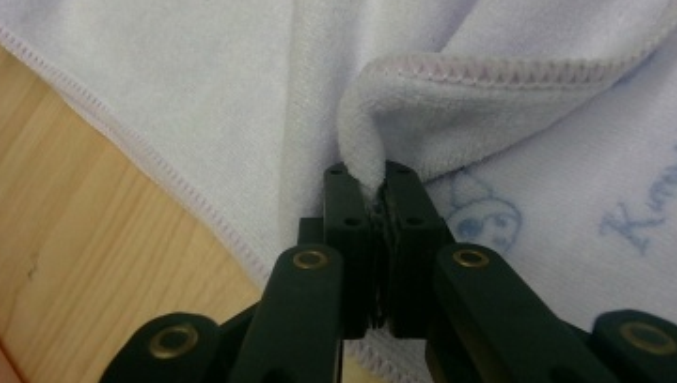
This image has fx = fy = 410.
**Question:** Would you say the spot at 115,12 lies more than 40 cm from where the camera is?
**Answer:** nope

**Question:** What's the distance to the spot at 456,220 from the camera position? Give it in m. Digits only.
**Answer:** 0.098

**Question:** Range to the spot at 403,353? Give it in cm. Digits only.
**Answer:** 8.8

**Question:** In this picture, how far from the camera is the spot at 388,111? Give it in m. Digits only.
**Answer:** 0.098

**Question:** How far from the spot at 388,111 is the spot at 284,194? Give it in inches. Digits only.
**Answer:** 1.4

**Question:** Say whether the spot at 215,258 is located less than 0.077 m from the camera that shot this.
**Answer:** nope

